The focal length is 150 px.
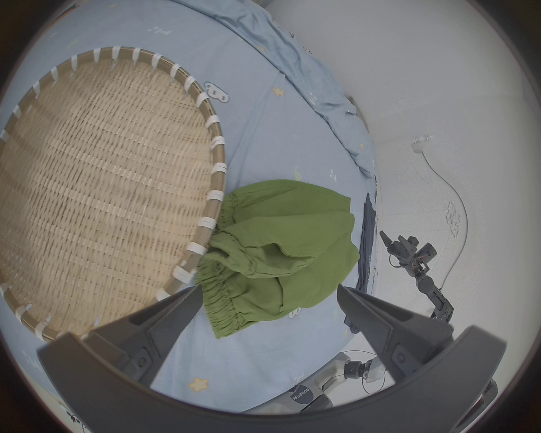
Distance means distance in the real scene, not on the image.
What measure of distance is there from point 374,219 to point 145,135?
1.07 metres

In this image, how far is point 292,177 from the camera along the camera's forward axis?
31.2cm

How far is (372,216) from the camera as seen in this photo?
76.0 centimetres

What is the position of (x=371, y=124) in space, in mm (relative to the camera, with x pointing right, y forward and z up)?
(1119, 1253, 1023)

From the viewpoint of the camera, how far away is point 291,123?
1.084ft

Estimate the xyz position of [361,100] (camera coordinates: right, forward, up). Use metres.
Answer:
(0.911, 1.063, 1.164)

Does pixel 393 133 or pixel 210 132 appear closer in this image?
pixel 210 132

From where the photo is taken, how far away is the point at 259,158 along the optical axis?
25.3cm

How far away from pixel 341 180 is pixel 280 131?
32.1cm

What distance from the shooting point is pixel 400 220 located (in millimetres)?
805

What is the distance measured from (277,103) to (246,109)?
0.11m

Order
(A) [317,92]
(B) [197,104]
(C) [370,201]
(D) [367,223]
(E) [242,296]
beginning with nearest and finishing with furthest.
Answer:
(B) [197,104] → (E) [242,296] → (A) [317,92] → (D) [367,223] → (C) [370,201]

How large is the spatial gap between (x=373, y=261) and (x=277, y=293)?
0.93 metres

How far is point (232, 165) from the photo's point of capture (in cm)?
21.5

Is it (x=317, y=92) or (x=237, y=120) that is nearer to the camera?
(x=237, y=120)

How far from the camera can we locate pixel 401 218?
2.621 ft

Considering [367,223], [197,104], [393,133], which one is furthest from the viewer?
[393,133]

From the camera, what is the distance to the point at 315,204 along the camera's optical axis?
0.34 metres

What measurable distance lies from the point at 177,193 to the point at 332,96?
651 mm

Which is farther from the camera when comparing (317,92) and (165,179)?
(317,92)

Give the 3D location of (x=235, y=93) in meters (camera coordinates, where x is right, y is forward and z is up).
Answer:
(-0.068, 0.225, 0.236)

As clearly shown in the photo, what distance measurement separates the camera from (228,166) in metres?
0.21

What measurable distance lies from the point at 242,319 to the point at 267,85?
0.48 metres
